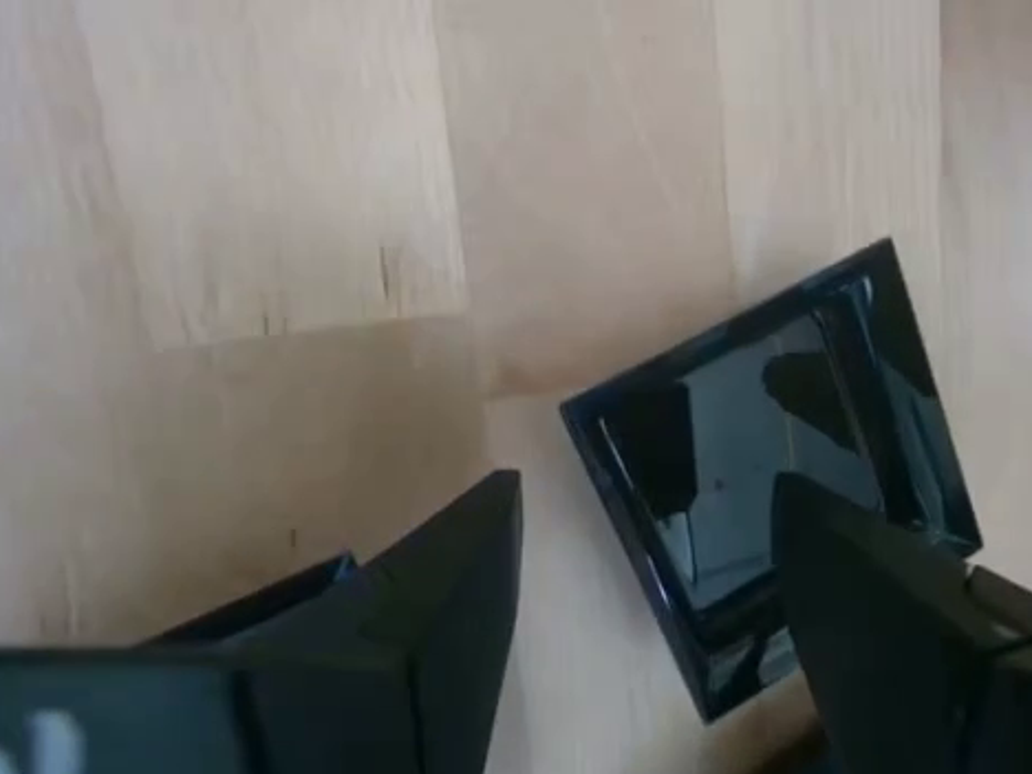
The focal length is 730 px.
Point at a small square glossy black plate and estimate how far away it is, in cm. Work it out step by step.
Position in the image: (794, 393)
Edges: (632, 564), (940, 406)
Apparent span = sqrt((940 - 632)^2 + (564 - 406)^2) = 346 px
Actual span ≈ 5.8 cm
Depth = focal length * actual span / apparent span = 730 * 5.8 / 346 = 12.2 cm
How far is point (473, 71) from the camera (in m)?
0.10
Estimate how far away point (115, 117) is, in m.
0.10
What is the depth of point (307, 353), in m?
0.10
